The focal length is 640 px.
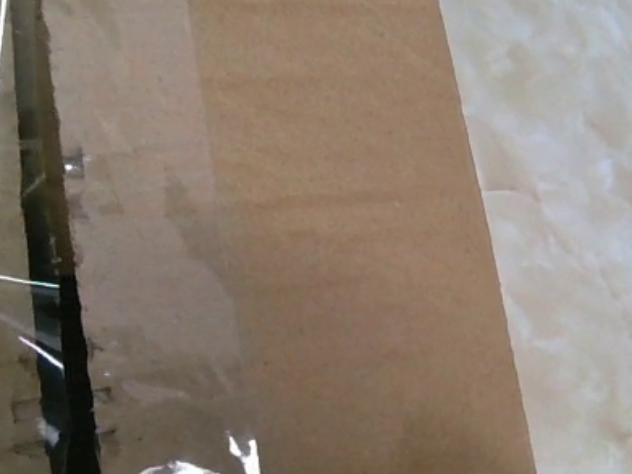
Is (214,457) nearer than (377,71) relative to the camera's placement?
Yes

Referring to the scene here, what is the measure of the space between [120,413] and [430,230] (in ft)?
0.18

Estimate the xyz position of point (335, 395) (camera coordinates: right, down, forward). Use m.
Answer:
(0.003, 0.024, 0.093)

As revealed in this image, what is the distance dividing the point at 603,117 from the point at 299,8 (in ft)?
0.95

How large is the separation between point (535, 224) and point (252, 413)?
257 mm

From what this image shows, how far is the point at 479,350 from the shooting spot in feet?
0.34

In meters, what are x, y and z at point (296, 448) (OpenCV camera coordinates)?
(-0.003, 0.030, 0.090)

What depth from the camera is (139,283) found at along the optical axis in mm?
89

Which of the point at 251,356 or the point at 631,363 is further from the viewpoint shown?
the point at 631,363

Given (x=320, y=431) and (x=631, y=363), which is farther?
(x=631, y=363)

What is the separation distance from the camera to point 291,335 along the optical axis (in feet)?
0.31

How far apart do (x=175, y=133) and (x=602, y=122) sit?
31.0 centimetres

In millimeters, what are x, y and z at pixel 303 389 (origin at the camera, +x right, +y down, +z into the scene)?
(-2, 22, 92)

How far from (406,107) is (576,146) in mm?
259

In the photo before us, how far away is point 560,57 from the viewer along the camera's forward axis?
0.35m

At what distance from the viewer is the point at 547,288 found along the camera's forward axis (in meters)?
0.31

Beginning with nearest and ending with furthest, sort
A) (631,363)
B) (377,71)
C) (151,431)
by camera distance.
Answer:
(151,431) → (377,71) → (631,363)

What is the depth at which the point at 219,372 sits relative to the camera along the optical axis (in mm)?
89

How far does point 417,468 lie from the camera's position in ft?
0.31

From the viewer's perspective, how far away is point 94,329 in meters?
0.09

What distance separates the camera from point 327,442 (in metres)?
0.09

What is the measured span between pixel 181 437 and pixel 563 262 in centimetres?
27.0

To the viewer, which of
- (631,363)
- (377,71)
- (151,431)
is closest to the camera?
(151,431)
